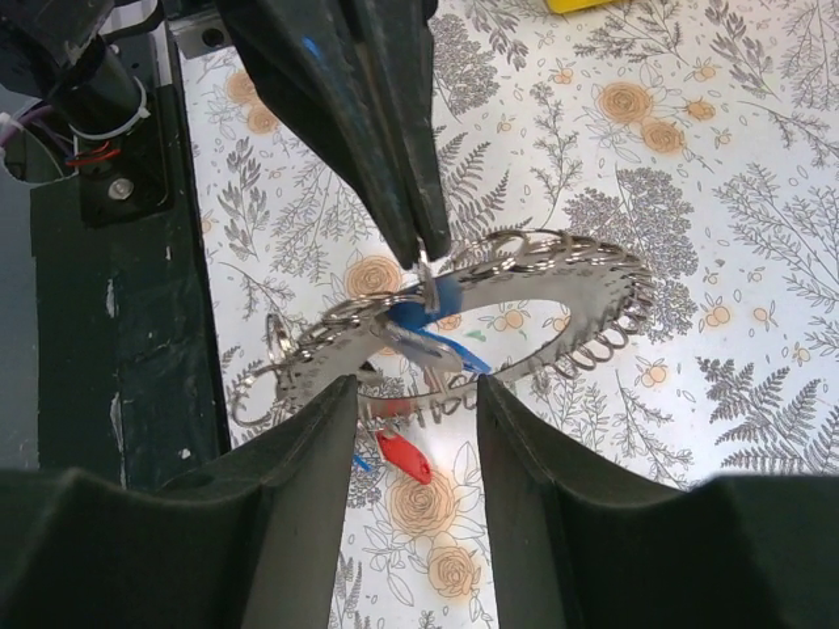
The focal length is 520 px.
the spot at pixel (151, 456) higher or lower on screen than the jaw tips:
lower
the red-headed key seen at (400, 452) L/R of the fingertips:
left
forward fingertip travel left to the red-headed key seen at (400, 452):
5.7 cm
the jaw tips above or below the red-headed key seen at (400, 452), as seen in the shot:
above
